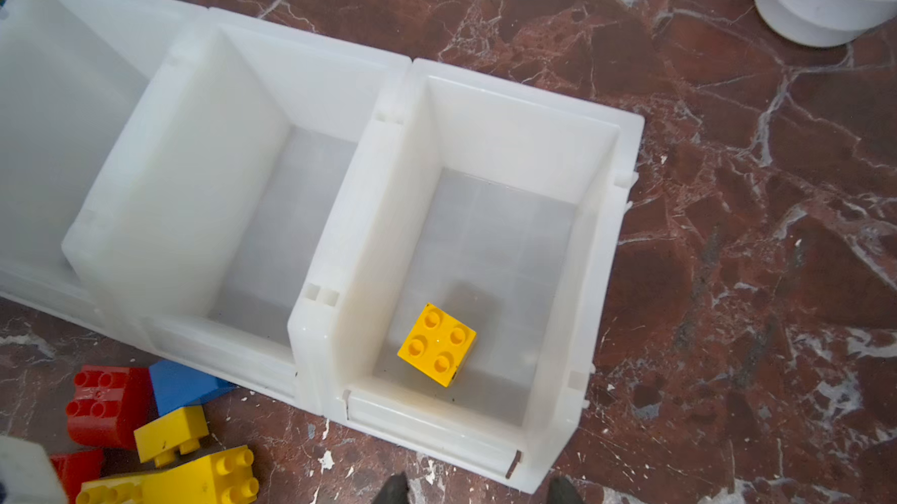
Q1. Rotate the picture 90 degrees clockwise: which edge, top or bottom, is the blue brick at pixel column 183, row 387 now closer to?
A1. top

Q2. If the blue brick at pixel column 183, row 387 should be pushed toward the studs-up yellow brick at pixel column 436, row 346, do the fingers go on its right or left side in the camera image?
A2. left

